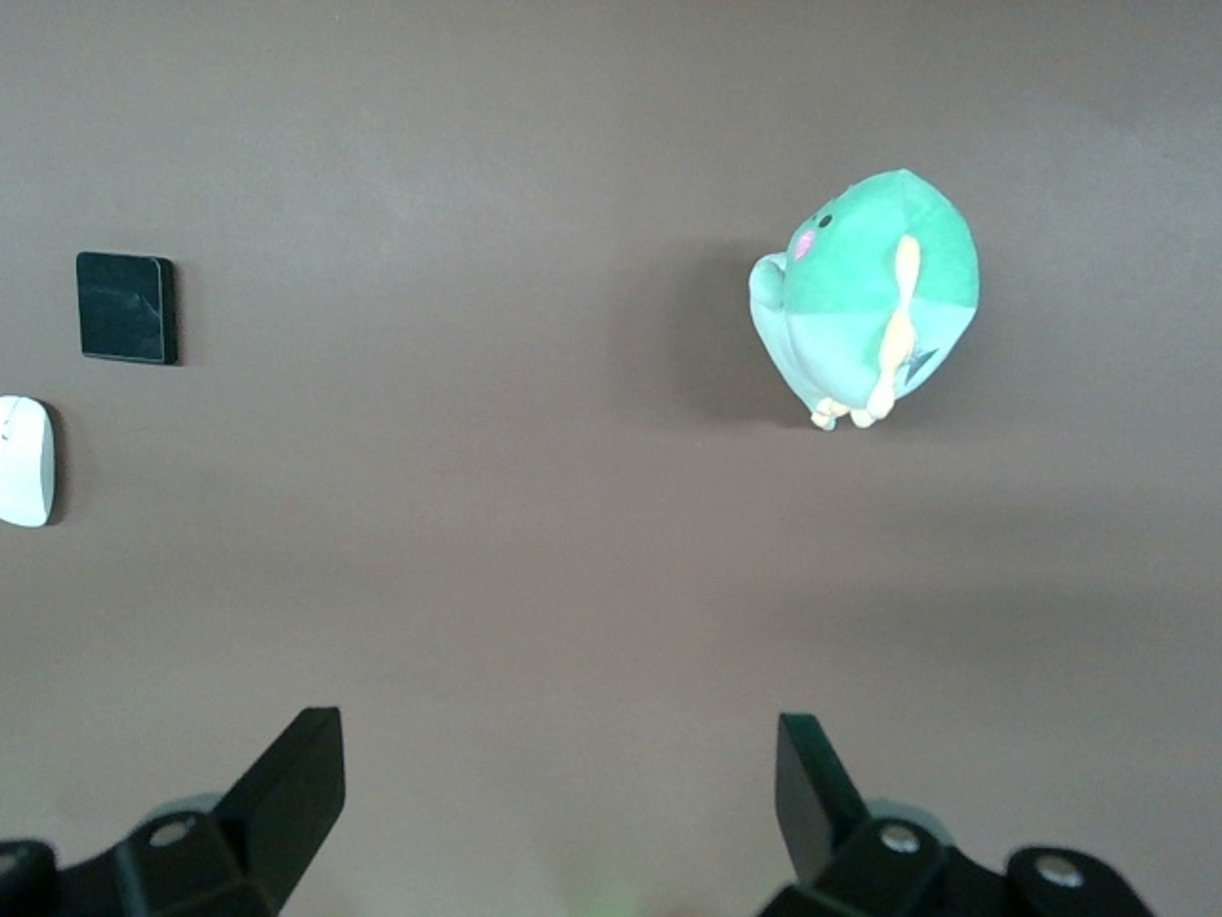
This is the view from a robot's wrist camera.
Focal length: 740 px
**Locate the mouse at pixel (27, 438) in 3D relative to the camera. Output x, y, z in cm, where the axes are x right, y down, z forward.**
(-49.1, -1.9, 61.1)

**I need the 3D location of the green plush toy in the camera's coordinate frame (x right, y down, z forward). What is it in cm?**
(12.9, -8.1, 38.4)

